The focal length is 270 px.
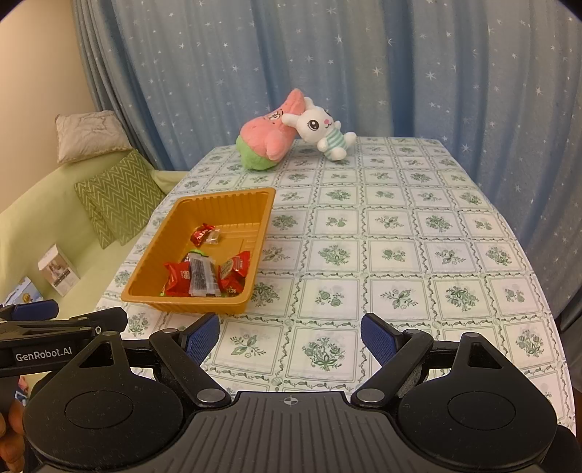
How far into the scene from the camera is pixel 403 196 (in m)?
0.53

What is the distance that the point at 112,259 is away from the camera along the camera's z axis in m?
1.07

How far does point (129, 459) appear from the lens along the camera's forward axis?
0.03 m

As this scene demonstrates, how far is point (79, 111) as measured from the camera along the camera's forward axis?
113.5 cm

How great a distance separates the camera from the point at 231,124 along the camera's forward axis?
1074mm

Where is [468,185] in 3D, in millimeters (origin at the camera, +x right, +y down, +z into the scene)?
(425, -158, 533)

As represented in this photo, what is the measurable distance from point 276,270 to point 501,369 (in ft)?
1.30

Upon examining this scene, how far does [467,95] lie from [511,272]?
0.67 m

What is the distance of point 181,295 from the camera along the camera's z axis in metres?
0.39

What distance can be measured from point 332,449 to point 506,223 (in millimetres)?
597

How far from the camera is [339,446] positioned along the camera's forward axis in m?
0.04

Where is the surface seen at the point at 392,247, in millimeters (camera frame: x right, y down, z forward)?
(173, -8, 439)

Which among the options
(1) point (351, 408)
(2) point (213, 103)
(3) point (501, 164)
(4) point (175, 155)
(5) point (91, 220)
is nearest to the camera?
(1) point (351, 408)

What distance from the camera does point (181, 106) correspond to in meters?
1.13

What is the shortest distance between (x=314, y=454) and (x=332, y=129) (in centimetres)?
72.3

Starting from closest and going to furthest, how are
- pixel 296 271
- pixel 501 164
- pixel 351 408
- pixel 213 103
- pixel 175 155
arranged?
pixel 351 408
pixel 296 271
pixel 501 164
pixel 213 103
pixel 175 155

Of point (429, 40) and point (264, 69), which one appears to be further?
point (264, 69)

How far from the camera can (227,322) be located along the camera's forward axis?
37.9 centimetres

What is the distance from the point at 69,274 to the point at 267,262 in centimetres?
110.1

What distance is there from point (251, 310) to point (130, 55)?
1.47 m

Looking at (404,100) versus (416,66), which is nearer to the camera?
(416,66)

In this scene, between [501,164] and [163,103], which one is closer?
[501,164]

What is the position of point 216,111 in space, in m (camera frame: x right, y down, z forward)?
(-0.319, -0.616, 1.051)
